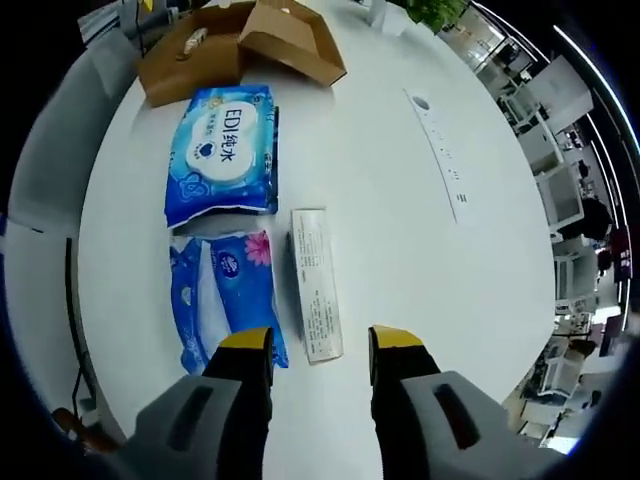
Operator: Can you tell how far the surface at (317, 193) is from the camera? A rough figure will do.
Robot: 23cm
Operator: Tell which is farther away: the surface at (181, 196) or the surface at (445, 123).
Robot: The surface at (445, 123)
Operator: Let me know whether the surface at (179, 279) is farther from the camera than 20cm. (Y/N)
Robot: N
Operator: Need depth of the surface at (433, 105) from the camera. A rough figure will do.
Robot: 34cm
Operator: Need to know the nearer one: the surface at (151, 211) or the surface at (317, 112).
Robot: The surface at (151, 211)
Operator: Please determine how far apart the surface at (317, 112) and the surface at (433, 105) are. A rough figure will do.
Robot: 28cm
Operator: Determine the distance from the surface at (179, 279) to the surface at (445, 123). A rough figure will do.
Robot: 50cm
